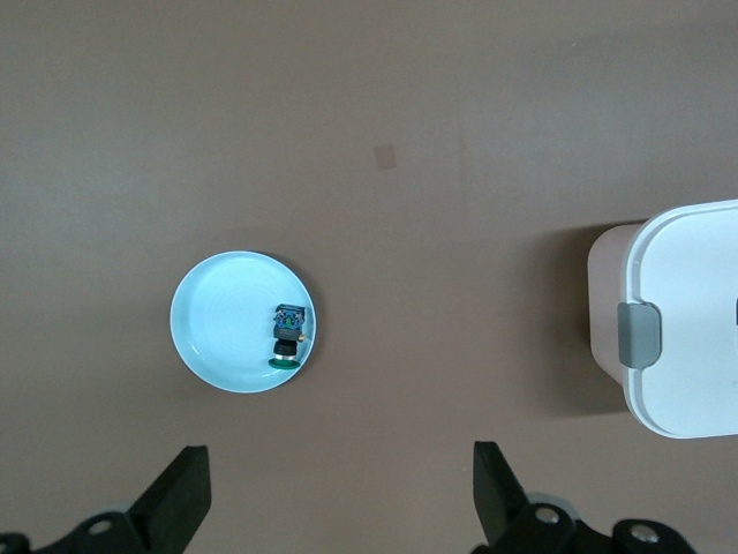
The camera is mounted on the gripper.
Query: quick q: the point at (129,513) farther from cam than the point at (148,375)? True or false?
Result: False.
Query: what depth is the point at (647,247) at
Answer in centimetres. A rough figure will do. Number only.
Result: 43
Query: Length of the straight line joining the point at (129,513) and the point at (454,351) in centimetres? A rough figure will do. Number only.
Result: 51
Query: Depth estimate for the point at (542,433), please. Answer in centimetres. A rough figure will do. Number only.
Result: 61
Query: need distance the point at (556,92) to the point at (148,375)
Answer in centimetres. A rough figure will do. Number only.
Result: 64
Query: How much distance lies between the point at (542,433) and the point at (647,247), point to point in centimetres? A rough figure will do. Number only.
Result: 30
